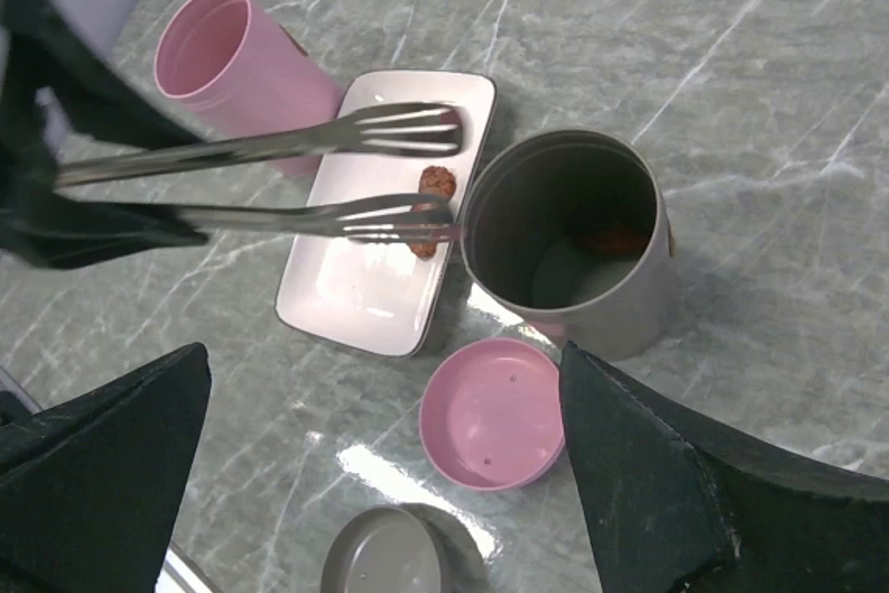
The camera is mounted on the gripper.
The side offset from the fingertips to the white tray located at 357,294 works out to 0.04 m left.
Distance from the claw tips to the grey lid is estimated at 0.38 m.
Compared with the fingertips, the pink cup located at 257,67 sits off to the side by 0.11 m left.
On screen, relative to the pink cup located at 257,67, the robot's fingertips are lower.
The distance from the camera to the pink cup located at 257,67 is 0.49 m.
